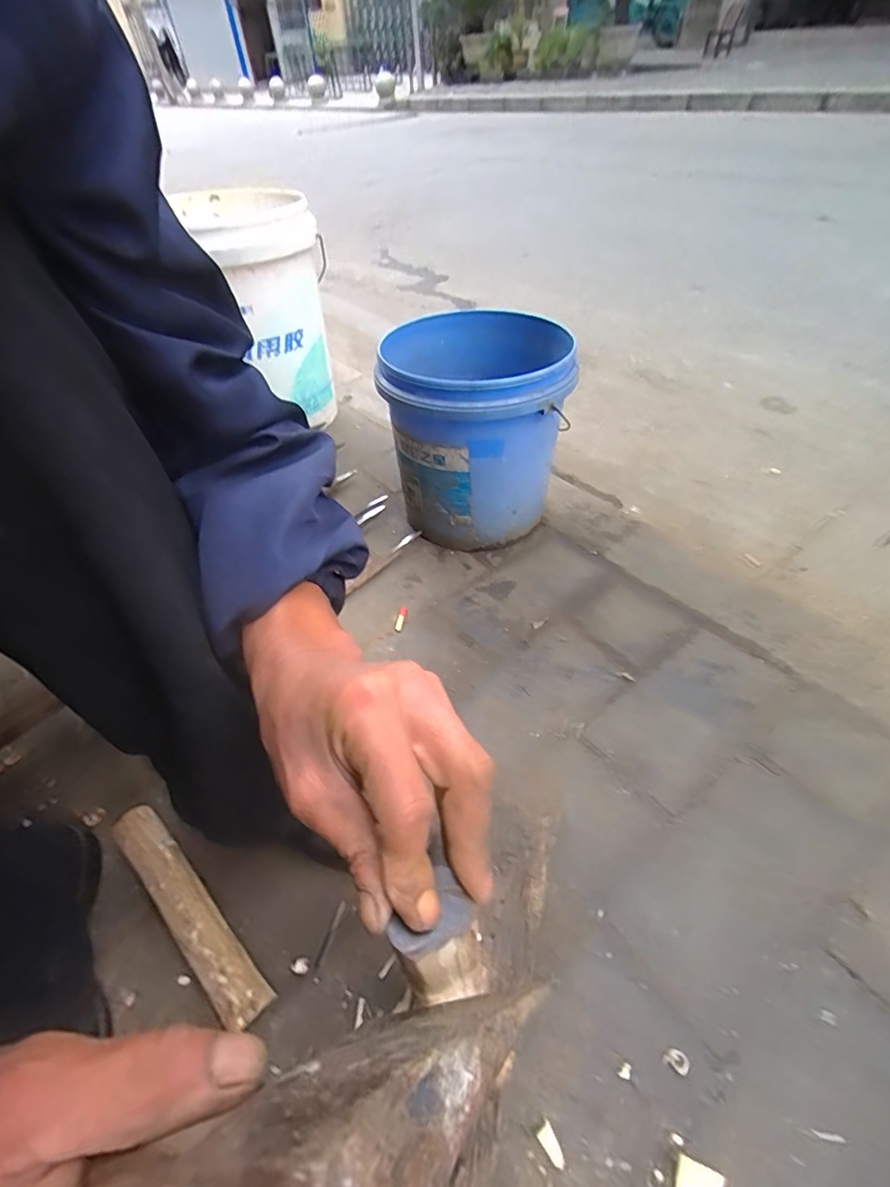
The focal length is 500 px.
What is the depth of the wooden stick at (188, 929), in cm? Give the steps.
Edges: (122, 815), (255, 1021)
True size ≈ 21.5 cm
Size in the image = sqrt((255 - 122)^2 + (1021 - 815)^2) = 245 px
Depth = focal length * true size / size in the image = 500 * 21.5 / 245 = 43.9 cm
